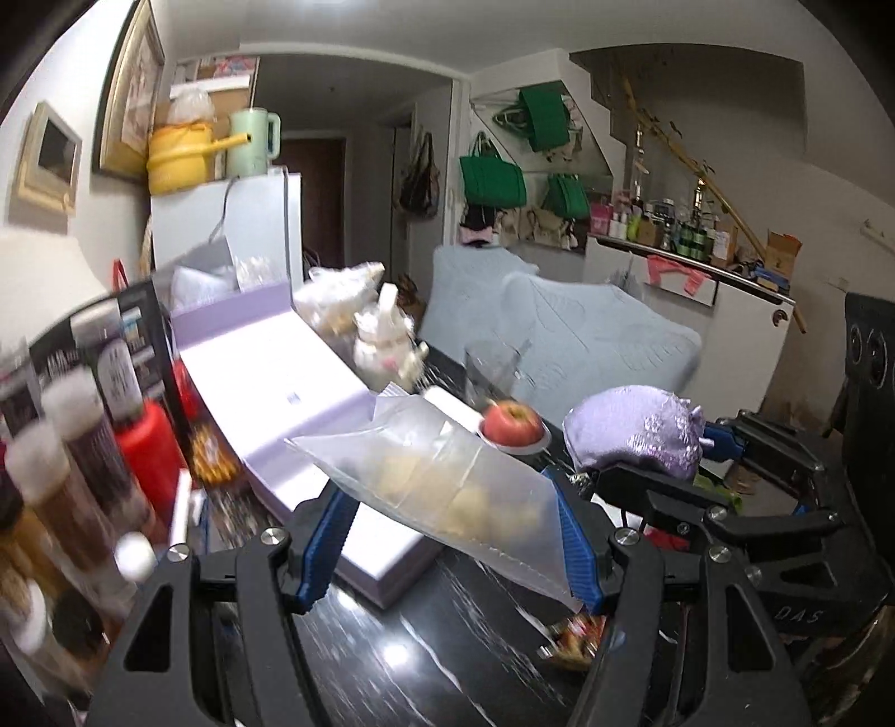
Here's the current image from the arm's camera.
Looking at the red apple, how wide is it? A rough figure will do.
The red apple: about 77 mm.
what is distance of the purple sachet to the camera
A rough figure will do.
Around 111 mm.
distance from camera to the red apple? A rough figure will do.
415 mm, roughly.
